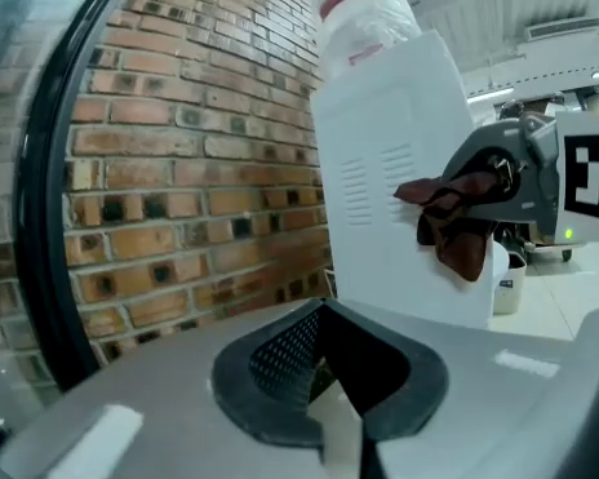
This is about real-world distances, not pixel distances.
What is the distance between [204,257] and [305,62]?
701 mm

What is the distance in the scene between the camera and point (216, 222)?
14.84 inches

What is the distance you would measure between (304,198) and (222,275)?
0.944 feet

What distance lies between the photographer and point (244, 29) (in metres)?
0.356

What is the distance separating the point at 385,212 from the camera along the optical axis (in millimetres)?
283

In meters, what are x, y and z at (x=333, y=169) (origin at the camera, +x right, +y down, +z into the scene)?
(0.062, -0.126, 0.336)

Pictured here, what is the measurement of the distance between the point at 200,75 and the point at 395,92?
405 millimetres

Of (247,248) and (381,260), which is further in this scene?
(247,248)

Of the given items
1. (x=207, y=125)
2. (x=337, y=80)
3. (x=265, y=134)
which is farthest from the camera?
(x=265, y=134)

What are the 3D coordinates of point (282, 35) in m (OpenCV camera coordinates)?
(-0.078, -0.673, 0.441)

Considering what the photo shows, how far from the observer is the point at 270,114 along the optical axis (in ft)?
1.458

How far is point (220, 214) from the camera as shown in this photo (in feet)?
1.252

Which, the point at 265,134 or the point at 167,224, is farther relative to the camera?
the point at 265,134

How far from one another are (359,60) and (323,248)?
48.9cm

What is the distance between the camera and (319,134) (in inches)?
13.41

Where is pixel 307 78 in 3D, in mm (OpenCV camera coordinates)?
(19, -550, 531)

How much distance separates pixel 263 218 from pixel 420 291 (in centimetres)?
34.5

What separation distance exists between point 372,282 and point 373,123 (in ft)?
0.874

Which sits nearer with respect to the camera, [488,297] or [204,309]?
[488,297]

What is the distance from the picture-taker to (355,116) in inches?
10.91

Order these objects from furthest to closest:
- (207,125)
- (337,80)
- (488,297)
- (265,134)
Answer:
(265,134)
(207,125)
(337,80)
(488,297)

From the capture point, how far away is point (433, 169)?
21.5 cm

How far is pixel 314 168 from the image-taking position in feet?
1.832
